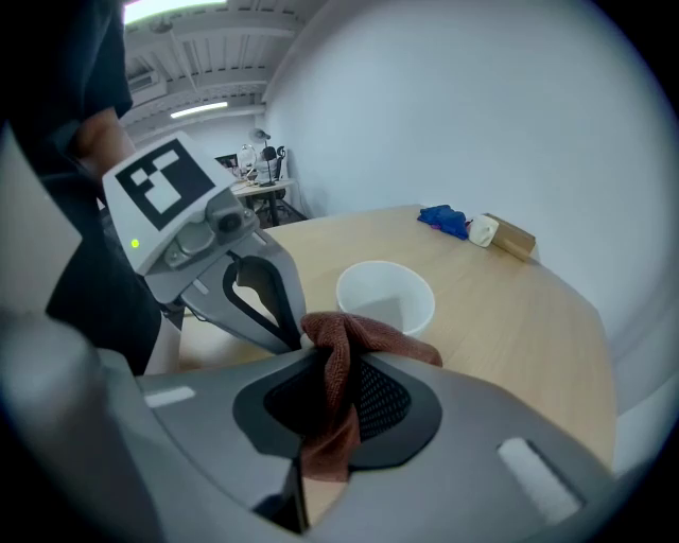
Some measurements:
The camera is separated from pixel (488,269) by 33.3 centimeters.
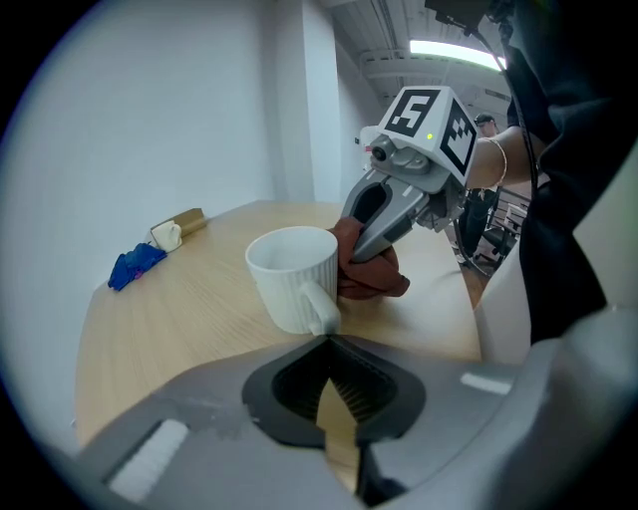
The camera is separated from the mug @ (291,277) by 11.9 centimeters.
